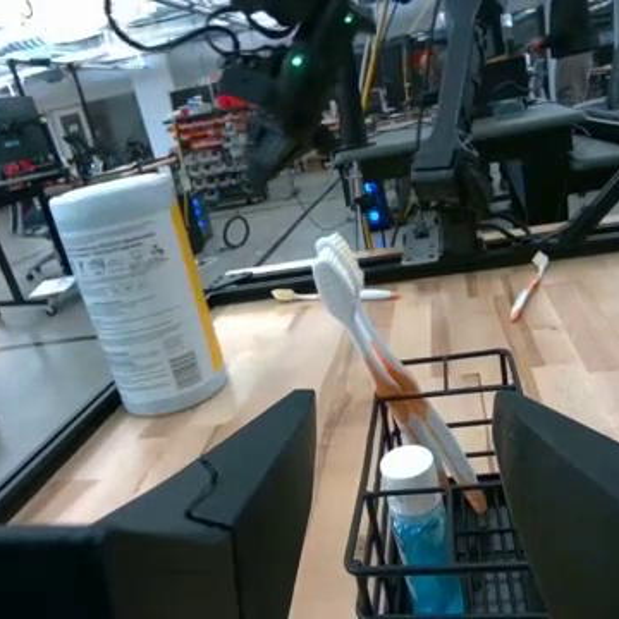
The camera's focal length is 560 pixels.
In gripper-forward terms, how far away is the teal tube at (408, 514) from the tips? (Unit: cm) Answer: 9.5
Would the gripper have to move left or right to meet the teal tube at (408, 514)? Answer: right
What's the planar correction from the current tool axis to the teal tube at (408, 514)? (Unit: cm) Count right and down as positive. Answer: 1.2, 10.4
